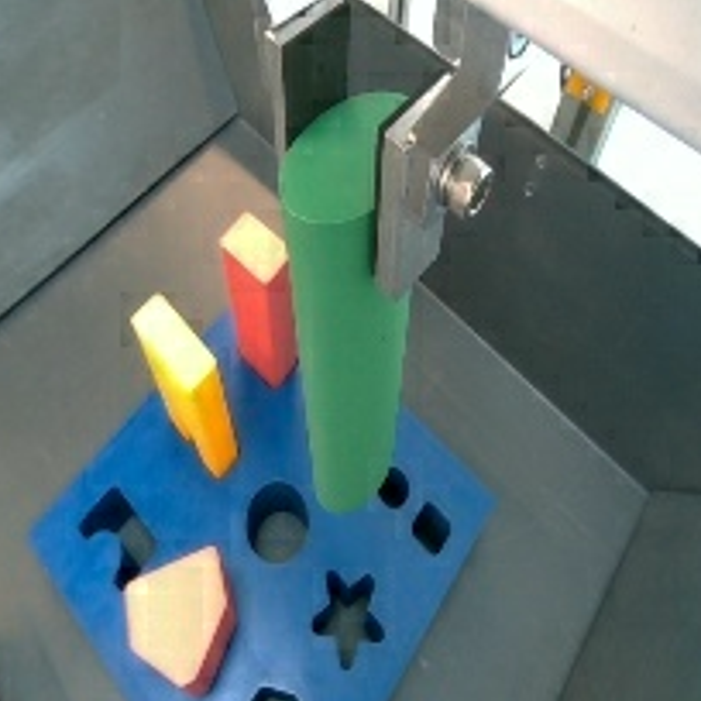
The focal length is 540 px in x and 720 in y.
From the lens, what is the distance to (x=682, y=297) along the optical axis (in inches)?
14.59

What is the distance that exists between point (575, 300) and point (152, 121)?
421 millimetres

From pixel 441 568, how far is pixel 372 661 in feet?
0.209

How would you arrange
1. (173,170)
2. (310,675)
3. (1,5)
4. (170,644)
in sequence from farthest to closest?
(173,170)
(1,5)
(310,675)
(170,644)

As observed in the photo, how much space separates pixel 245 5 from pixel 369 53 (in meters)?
0.146

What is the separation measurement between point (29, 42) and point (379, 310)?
480 mm

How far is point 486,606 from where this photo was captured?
404mm

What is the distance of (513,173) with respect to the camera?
1.367 ft

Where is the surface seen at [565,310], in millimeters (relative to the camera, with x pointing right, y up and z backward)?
(171, 24, -432)

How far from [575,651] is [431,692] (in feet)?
0.356

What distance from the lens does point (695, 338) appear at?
0.374 metres

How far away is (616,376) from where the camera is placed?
42.4 cm

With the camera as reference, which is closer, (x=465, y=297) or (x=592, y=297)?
(x=592, y=297)

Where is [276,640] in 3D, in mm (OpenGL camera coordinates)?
(-47, -137, -340)

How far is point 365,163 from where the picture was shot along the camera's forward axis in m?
0.135

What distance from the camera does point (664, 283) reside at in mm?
375

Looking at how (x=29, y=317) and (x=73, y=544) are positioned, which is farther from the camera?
(x=29, y=317)

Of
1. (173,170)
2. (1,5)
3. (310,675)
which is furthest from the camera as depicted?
(173,170)

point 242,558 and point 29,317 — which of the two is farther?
point 29,317

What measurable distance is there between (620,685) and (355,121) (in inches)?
13.86

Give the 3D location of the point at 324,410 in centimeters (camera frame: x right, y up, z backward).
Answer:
(-0.9, -1.6, -19.4)

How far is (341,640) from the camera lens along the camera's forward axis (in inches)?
15.12

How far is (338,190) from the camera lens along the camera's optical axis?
0.132 meters
